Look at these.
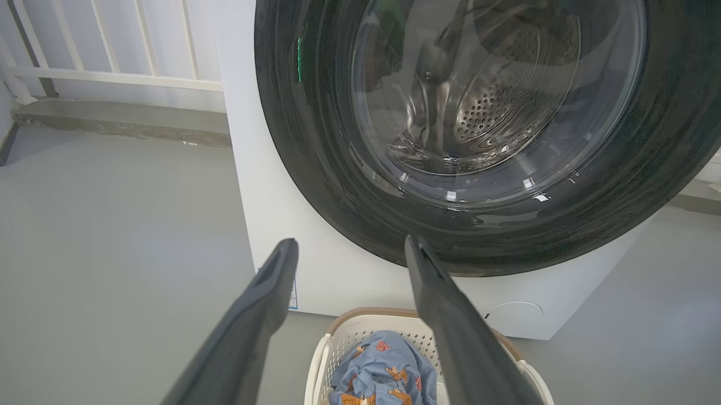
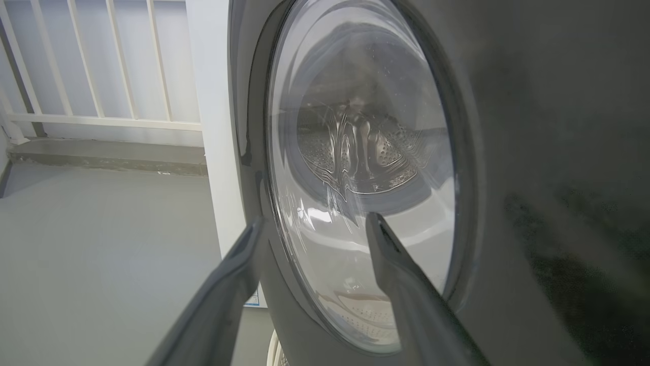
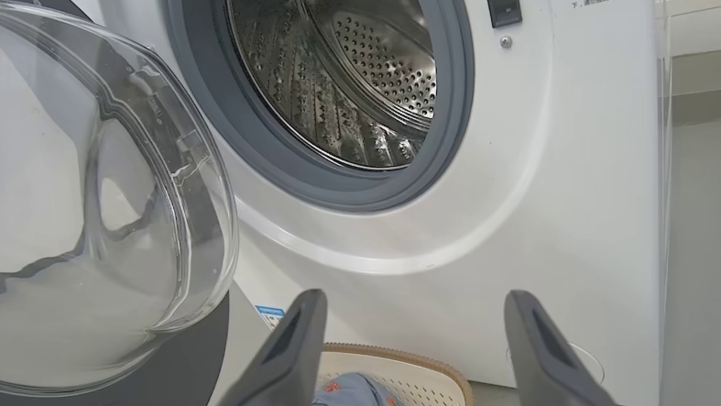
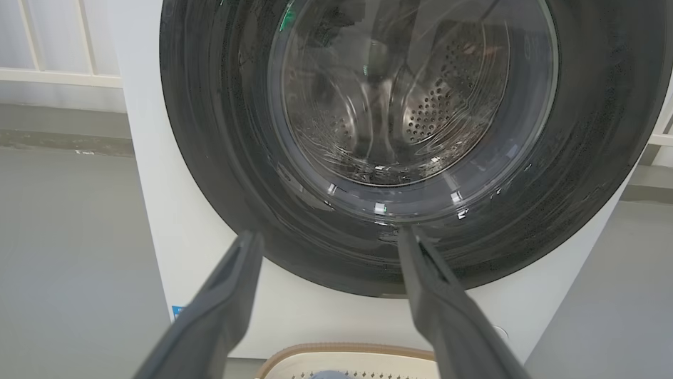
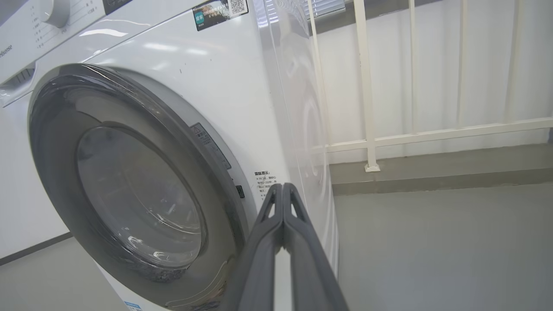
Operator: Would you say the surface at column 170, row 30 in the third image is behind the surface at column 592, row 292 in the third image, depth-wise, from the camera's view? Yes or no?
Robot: yes
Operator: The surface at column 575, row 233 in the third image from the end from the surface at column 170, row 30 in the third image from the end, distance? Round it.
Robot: That's roughly 16 inches.
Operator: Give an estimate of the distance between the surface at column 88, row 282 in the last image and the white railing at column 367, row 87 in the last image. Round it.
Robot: 56 inches or so.
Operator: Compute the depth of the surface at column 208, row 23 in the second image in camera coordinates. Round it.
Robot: 13 inches from the camera.
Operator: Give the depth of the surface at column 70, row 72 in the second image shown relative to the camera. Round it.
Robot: Close to 41 inches.
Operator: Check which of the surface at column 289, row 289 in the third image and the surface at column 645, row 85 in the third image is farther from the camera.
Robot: It would be the surface at column 289, row 289 in the third image.
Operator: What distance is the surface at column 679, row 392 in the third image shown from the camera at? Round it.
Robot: 17 inches from the camera.
